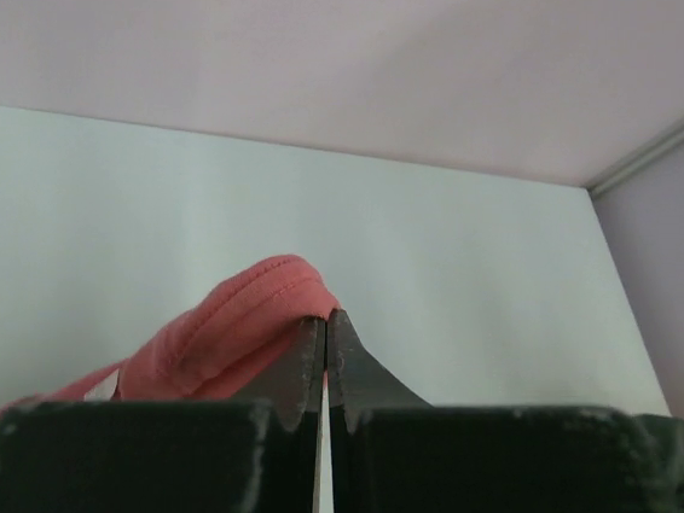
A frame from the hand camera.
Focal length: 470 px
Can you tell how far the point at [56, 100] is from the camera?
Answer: 0.579 metres
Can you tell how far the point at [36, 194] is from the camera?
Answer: 0.543 metres
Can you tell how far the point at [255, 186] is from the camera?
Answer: 0.663 metres
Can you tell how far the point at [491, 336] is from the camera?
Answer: 0.705 metres
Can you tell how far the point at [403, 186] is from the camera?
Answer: 0.768 metres
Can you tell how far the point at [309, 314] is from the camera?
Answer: 0.141 metres
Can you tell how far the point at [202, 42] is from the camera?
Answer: 0.535 metres
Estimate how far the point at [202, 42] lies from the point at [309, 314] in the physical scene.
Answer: 0.497 metres
